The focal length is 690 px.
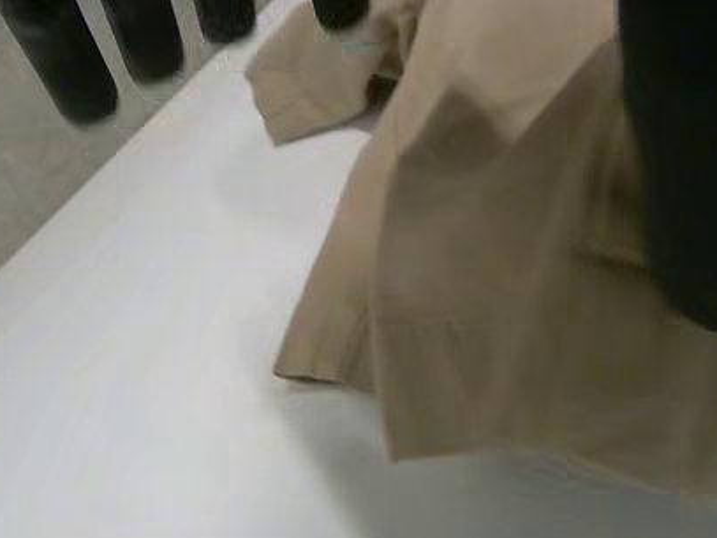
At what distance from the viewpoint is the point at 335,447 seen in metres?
0.26

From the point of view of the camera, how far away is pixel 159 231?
0.51 m

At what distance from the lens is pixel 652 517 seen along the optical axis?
0.18m

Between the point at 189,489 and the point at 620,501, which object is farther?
the point at 189,489

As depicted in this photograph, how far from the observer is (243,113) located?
56.6cm

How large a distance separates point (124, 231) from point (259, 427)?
0.31m

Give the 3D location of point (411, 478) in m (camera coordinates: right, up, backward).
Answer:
(0.017, -0.069, -0.230)

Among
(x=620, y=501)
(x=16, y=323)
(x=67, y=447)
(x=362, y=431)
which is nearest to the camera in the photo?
(x=620, y=501)

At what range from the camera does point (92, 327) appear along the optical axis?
0.46 meters

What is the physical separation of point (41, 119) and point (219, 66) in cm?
18.0

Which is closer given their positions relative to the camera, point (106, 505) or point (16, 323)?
point (106, 505)

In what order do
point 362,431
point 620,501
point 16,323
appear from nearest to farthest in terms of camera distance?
1. point 620,501
2. point 362,431
3. point 16,323

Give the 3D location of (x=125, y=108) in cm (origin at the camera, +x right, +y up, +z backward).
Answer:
(-23.6, 16.2, -68.9)

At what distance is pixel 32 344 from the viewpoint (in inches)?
19.80

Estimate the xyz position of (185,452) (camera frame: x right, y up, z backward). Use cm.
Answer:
(-7.7, -8.2, -31.0)

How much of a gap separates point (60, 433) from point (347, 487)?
223mm

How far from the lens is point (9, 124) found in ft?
2.12

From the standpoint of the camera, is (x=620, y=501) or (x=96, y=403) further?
(x=96, y=403)

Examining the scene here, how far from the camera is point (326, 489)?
0.25 meters

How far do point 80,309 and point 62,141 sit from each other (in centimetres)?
25.3

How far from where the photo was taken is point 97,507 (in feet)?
1.05

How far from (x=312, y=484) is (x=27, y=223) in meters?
0.55
